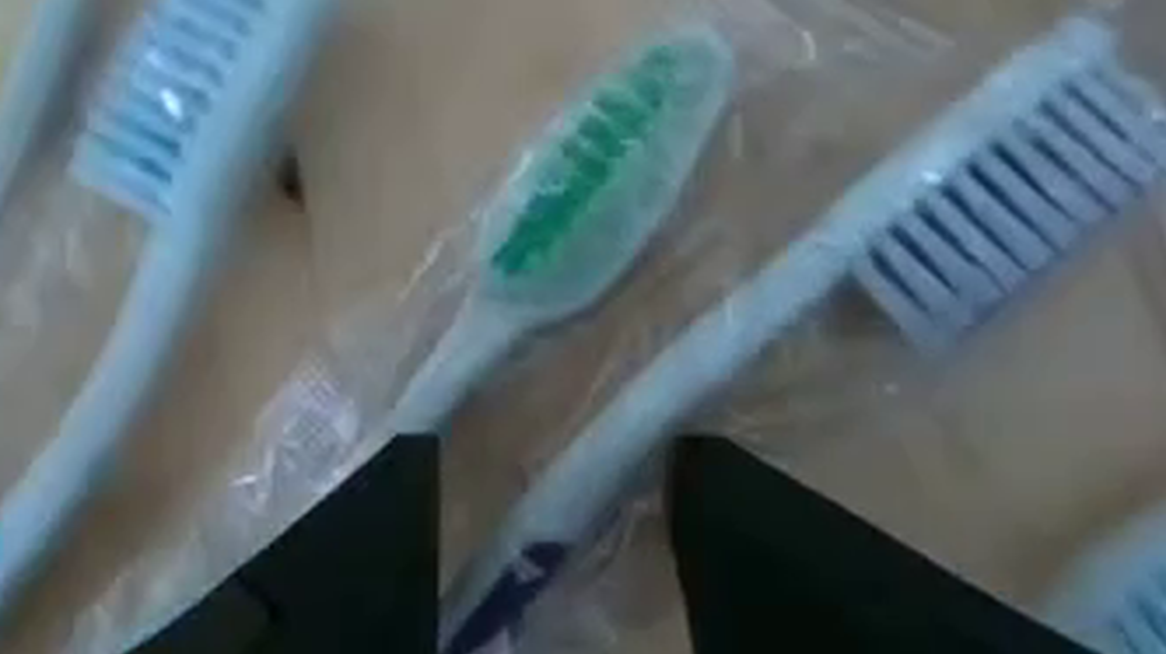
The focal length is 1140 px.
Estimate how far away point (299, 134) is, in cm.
11.9
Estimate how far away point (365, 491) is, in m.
0.090
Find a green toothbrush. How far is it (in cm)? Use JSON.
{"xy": [586, 201], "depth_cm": 10.5}
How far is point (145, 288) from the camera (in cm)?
11.7
